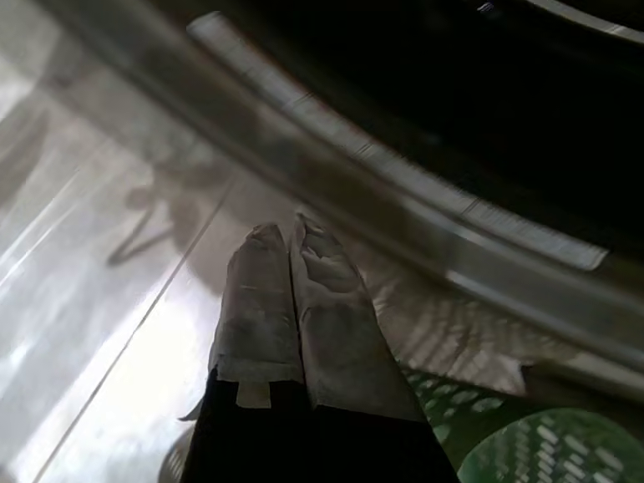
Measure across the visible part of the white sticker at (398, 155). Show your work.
Real size: about 23.3 cm
Edges: (188, 26), (584, 269)
Size in the image = sqrt((584 - 188)^2 + (269 - 26)^2) = 465 px
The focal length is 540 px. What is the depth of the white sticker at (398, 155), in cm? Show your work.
Depth = focal length * real size / size in the image = 540 * 23.3 / 465 = 27.1 cm
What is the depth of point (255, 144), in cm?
30.5
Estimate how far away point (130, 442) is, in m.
0.596
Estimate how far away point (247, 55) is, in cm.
25.8
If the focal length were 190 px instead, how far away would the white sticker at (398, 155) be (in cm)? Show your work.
Depth = focal length * real size / size in the image = 190 * 23.3 / 465 = 9.5 cm
